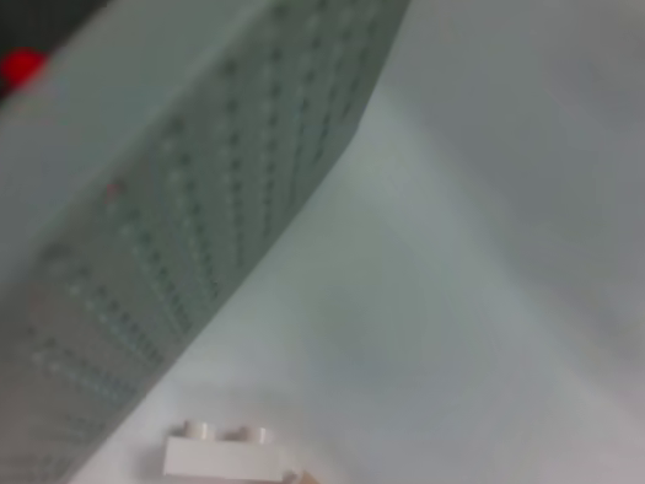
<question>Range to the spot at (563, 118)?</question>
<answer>about 24.5 cm</answer>
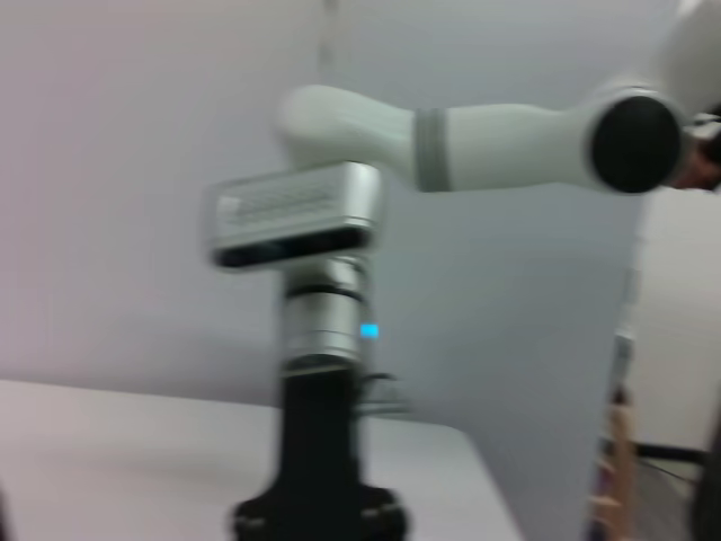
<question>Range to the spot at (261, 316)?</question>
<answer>about 81.1 cm</answer>
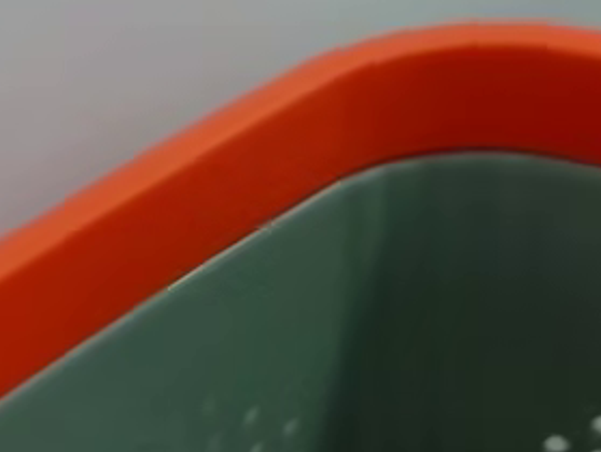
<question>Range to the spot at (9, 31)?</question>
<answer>about 24.4 cm</answer>
